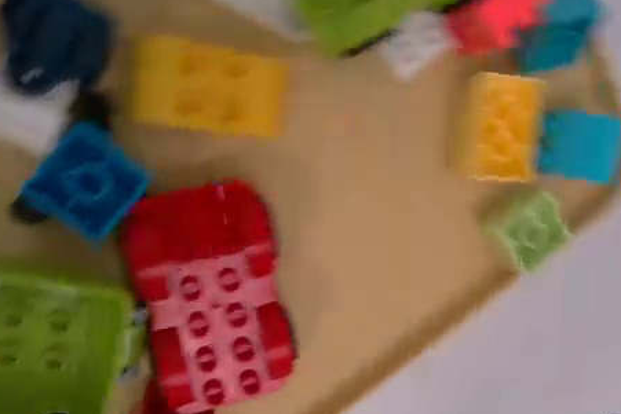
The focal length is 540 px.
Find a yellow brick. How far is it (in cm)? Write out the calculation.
Pixel: (208, 83)
Opposite edges: (131, 76), (285, 98)
Span in pixels = sqrt((285 - 131)^2 + (98 - 76)^2) = 156 px
Actual span ≈ 6.0 cm
Depth = focal length * actual span / span in pixels = 540 * 6.0 / 156 = 20.8 cm
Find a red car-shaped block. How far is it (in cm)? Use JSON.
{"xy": [215, 295], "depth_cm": 22.0}
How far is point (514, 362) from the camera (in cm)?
31.0
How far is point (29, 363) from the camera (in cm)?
19.9
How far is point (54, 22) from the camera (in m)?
0.18
